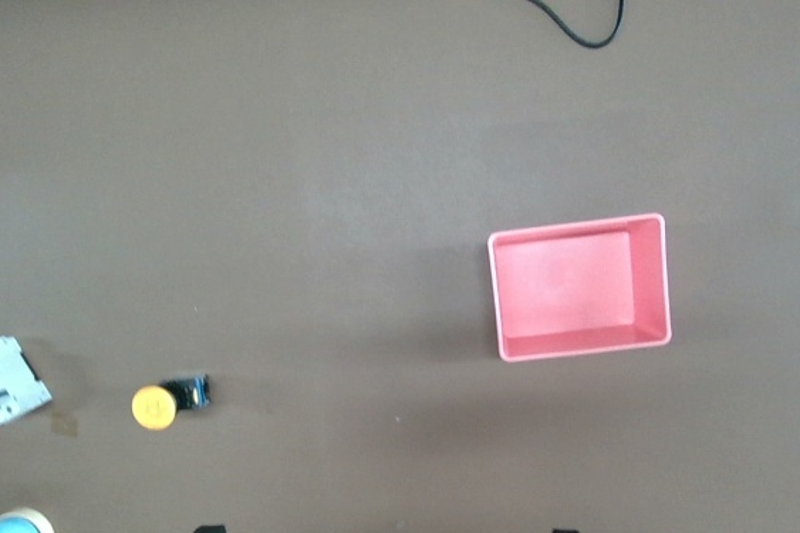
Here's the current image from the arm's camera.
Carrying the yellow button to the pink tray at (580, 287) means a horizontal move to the right in the frame.
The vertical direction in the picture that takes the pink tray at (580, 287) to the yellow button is down.
